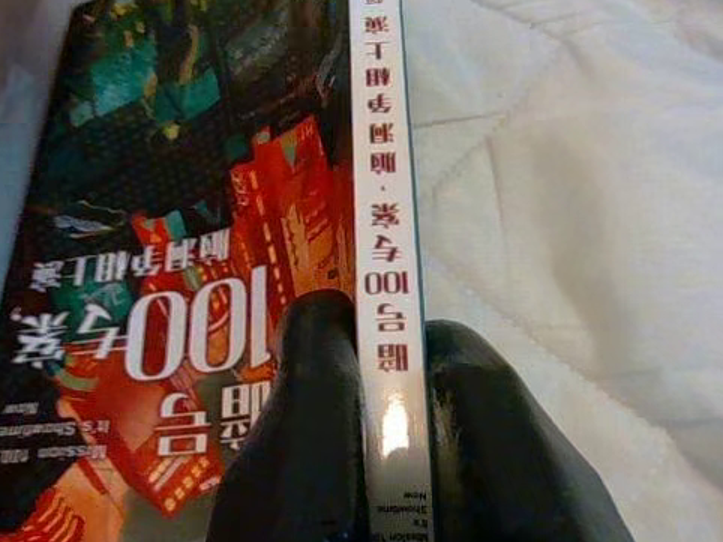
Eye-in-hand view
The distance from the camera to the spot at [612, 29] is 8.6 inches.
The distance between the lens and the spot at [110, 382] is 6.2 inches.
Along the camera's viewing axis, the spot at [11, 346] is 6.6 inches out.
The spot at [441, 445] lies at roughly 2.8 inches from the camera.
